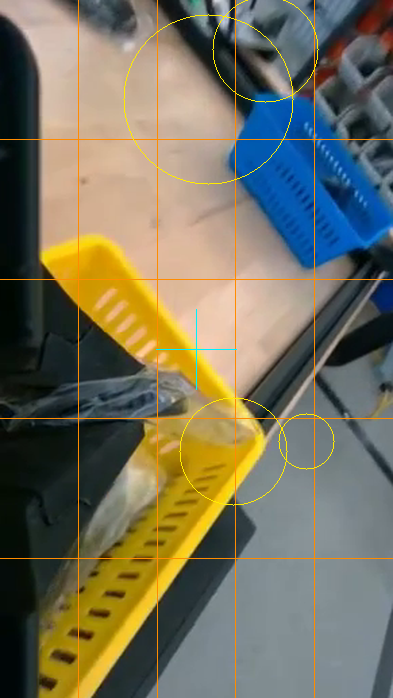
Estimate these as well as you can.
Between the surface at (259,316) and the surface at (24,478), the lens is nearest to the surface at (24,478).
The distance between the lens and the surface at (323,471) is 157.6 centimeters.
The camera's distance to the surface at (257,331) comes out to 30.7 centimeters.
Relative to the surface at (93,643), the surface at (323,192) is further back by 22.9 centimeters.
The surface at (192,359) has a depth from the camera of 17.4 centimeters.
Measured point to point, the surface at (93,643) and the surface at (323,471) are 158.1 centimeters apart.
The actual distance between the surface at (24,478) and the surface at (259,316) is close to 26.6 centimeters.
